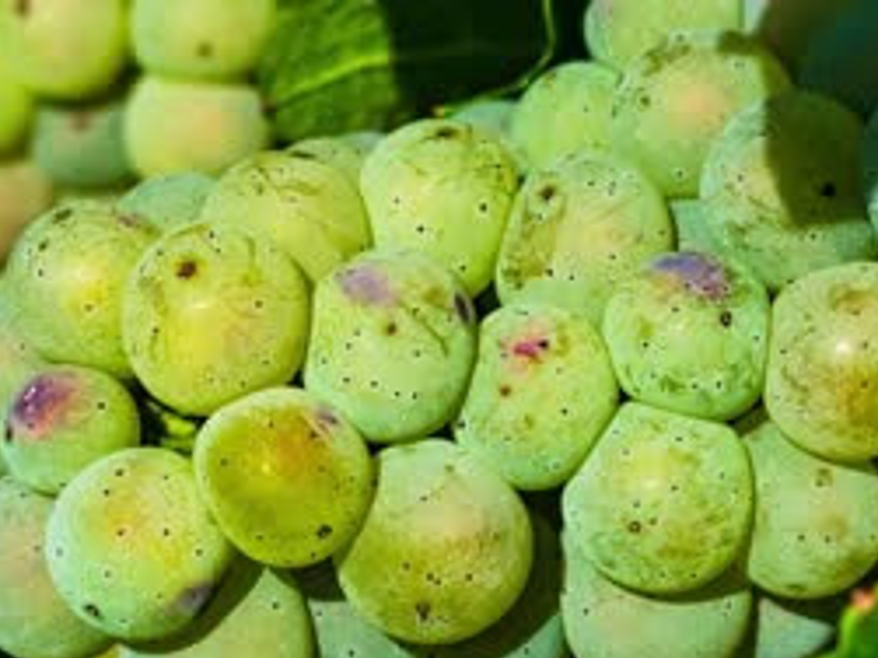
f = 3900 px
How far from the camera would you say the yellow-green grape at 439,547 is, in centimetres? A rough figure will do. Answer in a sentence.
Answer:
The depth is 26 centimetres.
